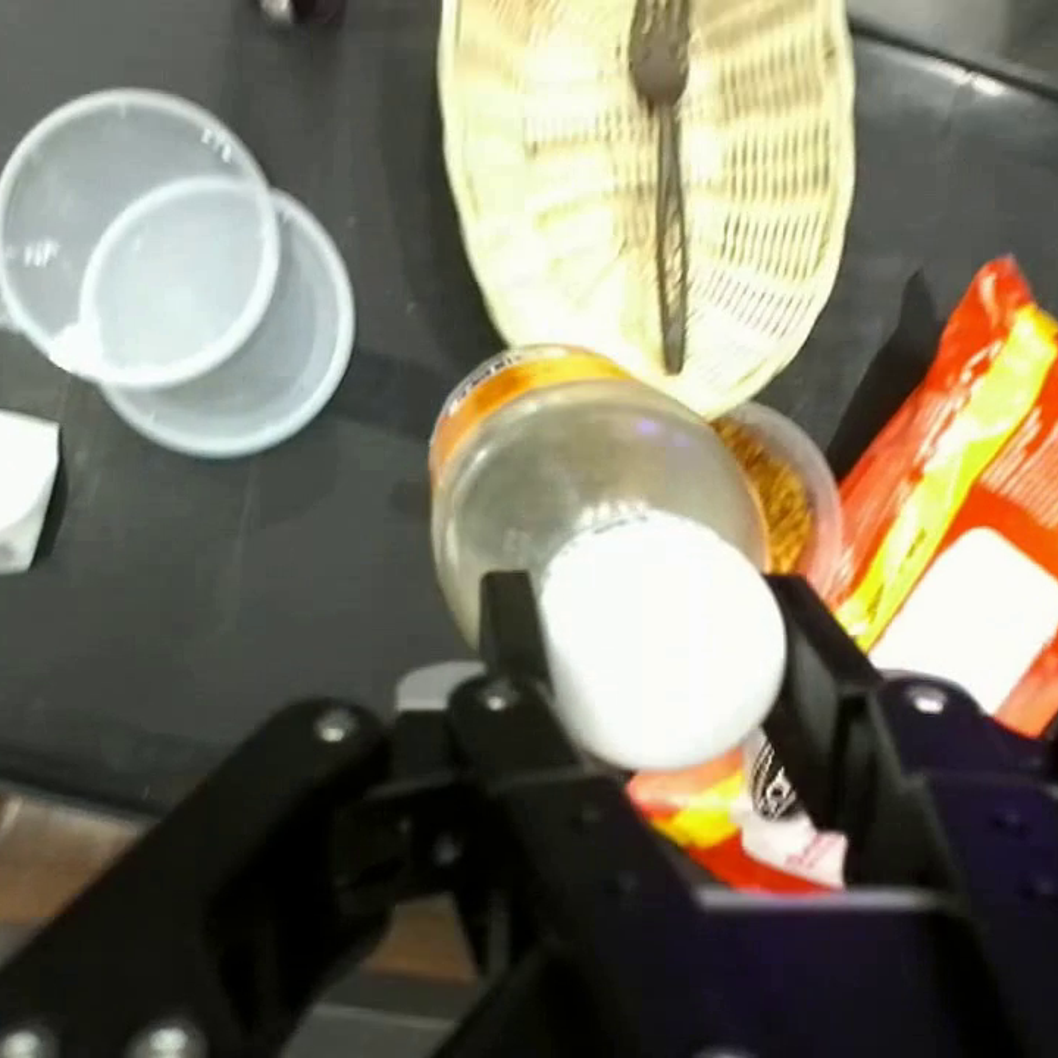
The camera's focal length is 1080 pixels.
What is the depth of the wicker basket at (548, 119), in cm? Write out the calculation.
Physical span: about 15.7 cm
Edge pixels: (457, 208), (848, 208)
Span in pixels = 848 - 457 = 391 px
Distance = focal length * physical span / span in pixels = 1080 * 15.7 / 391 = 43.4 cm
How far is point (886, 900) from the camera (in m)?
0.096
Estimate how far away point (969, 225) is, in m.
0.497
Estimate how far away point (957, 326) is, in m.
0.471
